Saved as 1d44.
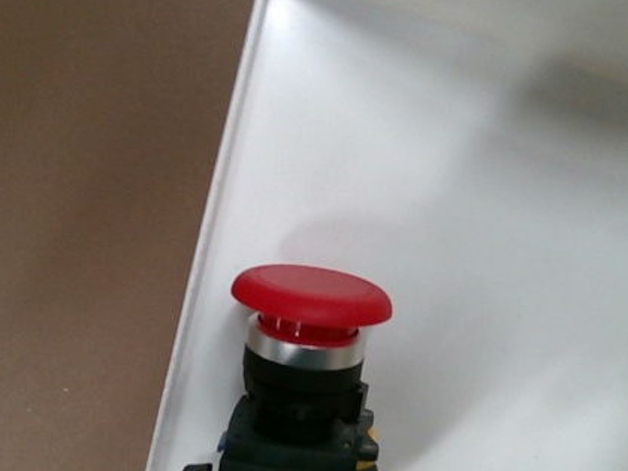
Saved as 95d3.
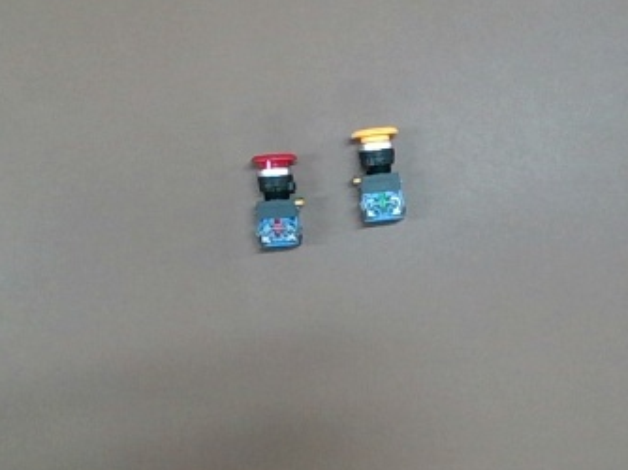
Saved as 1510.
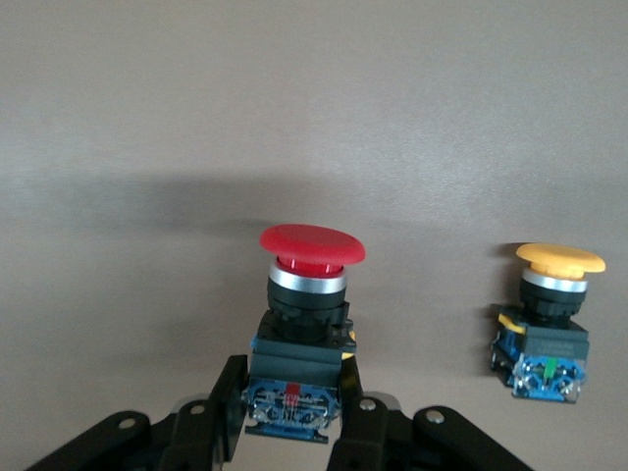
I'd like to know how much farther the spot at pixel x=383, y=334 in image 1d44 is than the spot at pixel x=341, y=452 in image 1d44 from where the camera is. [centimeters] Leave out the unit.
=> 2.6
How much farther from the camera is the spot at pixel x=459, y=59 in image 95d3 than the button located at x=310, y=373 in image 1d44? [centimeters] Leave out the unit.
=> 48.3
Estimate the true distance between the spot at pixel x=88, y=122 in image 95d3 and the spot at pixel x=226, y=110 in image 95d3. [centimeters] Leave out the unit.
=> 12.0
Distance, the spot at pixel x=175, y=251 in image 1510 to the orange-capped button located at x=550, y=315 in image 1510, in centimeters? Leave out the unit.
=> 19.5
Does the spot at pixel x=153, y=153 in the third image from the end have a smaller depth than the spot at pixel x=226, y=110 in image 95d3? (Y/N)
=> Y.
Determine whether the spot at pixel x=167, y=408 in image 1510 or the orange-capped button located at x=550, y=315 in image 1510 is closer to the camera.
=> orange-capped button located at x=550, y=315 in image 1510
